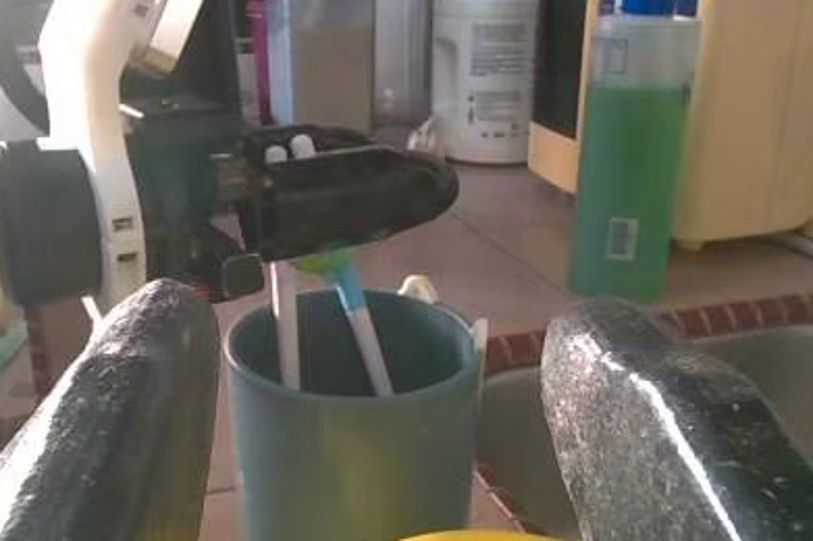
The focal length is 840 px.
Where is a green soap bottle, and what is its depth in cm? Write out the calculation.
Pixel: (645, 48)
Opposite edges: (586, 120), (683, 133)
Size in pixels = sqrt((683 - 586)**2 + (133 - 120)**2) = 98 px
Actual size ~ 5.5 cm
Distance from the camera = focal length * actual size / size in pixels = 840 * 5.5 / 98 = 47.1 cm
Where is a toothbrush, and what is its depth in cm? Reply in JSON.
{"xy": [283, 313], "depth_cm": 28.6}
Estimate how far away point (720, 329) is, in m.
0.511
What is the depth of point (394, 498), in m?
0.251
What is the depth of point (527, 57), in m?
0.798
